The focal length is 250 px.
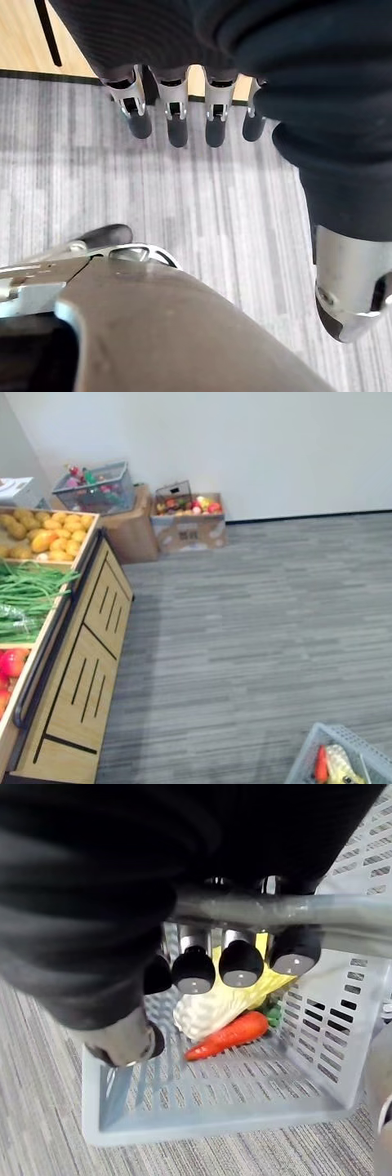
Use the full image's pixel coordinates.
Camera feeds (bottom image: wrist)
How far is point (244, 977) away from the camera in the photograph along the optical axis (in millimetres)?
109

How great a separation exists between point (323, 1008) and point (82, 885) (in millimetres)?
297

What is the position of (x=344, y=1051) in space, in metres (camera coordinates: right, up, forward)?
(0.152, -0.074, 0.251)

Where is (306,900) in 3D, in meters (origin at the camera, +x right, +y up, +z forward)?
(0.038, 0.027, 0.086)

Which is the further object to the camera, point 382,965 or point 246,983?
point 382,965

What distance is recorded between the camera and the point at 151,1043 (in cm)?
9.5

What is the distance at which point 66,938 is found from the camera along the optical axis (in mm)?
49

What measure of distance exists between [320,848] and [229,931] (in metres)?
0.05

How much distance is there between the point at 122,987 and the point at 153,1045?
1.69 inches

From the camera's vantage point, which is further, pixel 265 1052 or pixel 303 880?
pixel 265 1052

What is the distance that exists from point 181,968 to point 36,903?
72 mm

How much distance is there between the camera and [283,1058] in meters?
0.32

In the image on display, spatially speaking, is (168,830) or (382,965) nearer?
(168,830)

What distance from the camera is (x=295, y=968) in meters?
0.10

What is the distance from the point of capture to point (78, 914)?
0.05 metres

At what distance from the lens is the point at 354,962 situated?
0.25 metres

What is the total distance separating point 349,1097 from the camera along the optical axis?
0.24 metres
